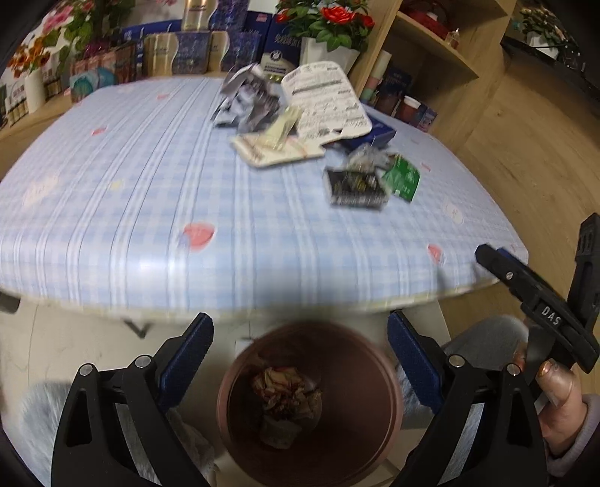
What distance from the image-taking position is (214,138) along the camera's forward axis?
0.257 metres

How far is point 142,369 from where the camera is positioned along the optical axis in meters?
0.060

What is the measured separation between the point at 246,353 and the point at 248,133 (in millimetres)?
281

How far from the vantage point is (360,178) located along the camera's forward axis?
0.240 metres

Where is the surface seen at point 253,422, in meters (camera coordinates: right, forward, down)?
(-0.089, 0.356, 0.344)

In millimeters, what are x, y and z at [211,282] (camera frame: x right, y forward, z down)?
(-63, 158, 24)

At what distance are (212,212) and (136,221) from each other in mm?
68

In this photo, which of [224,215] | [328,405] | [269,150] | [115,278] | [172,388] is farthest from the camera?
[328,405]

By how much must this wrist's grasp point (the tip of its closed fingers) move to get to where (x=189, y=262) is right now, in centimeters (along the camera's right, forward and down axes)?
(-7.9, 2.4, -2.5)

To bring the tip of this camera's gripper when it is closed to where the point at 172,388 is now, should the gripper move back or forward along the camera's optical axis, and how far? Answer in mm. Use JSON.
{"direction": "back", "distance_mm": 68}

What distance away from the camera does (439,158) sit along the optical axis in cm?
51.1

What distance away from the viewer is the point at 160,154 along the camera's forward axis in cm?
21.4

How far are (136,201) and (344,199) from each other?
0.201m

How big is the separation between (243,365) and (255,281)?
0.502 ft

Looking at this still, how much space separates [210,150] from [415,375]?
278 millimetres

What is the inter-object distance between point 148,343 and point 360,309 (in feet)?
1.909

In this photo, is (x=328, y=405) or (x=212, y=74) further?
(x=212, y=74)

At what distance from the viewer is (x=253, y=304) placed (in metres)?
0.168

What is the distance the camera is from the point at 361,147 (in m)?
0.281

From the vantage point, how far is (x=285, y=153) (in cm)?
24.9

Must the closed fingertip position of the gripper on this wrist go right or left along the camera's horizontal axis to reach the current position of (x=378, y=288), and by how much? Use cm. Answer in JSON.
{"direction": "right", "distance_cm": 7.4}

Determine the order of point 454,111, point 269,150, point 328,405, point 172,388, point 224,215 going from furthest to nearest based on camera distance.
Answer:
1. point 454,111
2. point 328,405
3. point 269,150
4. point 224,215
5. point 172,388

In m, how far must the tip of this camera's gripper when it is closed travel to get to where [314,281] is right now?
0.054

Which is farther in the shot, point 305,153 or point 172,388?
point 305,153

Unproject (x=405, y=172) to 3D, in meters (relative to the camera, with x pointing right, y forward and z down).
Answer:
(0.149, 0.284, -0.107)

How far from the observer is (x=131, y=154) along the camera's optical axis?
0.203m

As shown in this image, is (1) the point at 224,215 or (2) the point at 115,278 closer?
(2) the point at 115,278
